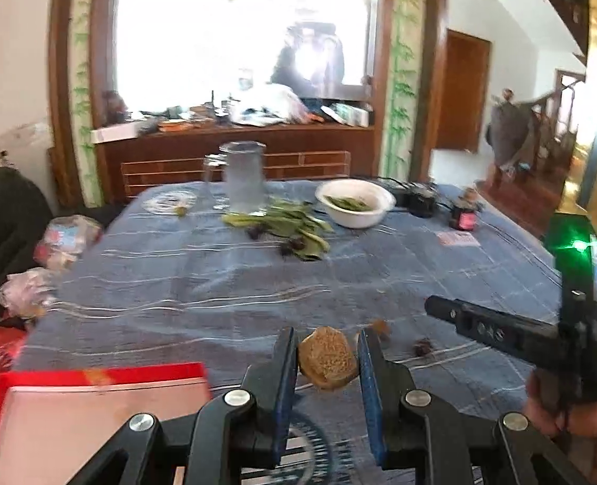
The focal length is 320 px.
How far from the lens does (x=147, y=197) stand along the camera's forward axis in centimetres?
73.1

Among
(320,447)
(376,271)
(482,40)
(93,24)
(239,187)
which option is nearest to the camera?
(320,447)

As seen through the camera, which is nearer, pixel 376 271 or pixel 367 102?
pixel 376 271

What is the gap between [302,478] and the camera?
0.709 feet

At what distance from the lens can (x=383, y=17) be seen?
1033 millimetres

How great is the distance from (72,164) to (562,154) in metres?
4.177

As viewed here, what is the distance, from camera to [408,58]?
1.236 meters

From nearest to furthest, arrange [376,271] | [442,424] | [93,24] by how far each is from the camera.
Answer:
1. [442,424]
2. [376,271]
3. [93,24]

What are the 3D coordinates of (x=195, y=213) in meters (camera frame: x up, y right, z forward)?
(0.062, -0.221, 0.667)

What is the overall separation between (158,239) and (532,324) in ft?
1.896

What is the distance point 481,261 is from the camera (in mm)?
516

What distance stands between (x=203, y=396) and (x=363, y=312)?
0.733 ft

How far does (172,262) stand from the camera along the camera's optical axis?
1.642 feet

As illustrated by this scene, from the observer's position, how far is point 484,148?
4.342 m

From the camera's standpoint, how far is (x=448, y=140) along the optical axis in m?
4.412

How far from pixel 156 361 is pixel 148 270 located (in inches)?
7.63

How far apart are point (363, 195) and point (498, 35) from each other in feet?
16.190

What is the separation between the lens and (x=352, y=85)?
1336 mm

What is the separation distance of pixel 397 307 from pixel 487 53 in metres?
5.156

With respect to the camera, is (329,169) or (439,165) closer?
(329,169)

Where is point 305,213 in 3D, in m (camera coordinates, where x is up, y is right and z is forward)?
(0.056, 0.012, 0.631)

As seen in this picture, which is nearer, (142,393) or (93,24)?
(142,393)

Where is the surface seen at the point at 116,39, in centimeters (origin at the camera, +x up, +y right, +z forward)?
(95.3, -87.9, 113.2)
